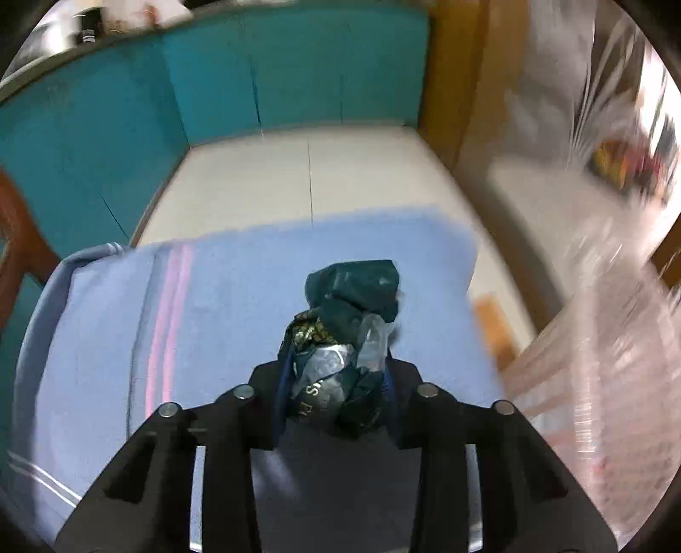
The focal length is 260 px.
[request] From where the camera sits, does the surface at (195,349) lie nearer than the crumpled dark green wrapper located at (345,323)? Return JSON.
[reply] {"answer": false}
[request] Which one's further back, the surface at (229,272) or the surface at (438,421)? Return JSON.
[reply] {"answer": "surface at (229,272)"}
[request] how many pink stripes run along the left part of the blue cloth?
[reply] there are two pink stripes.
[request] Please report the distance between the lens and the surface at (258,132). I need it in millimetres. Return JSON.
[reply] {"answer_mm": 1171}
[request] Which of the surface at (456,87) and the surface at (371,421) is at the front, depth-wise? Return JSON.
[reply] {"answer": "surface at (371,421)"}
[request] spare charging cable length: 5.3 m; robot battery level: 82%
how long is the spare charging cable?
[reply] 5.3 m
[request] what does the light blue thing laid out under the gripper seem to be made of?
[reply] fabric, like a towel
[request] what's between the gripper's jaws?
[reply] a crumpled dark green wrapper
